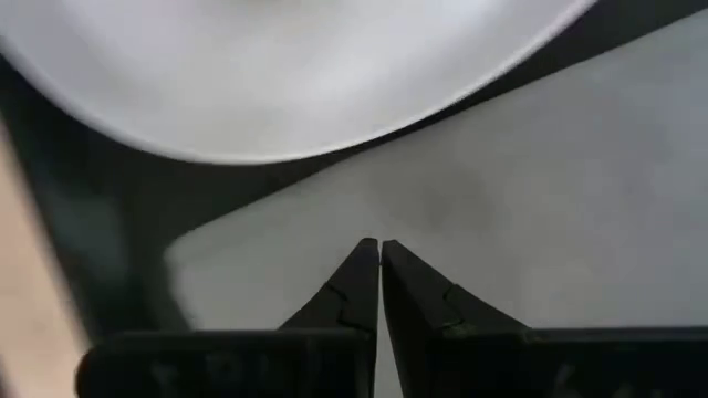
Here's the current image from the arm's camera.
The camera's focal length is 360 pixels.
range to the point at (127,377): 3 cm
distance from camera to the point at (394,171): 12 cm
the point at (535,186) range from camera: 11 cm
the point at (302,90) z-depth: 13 cm
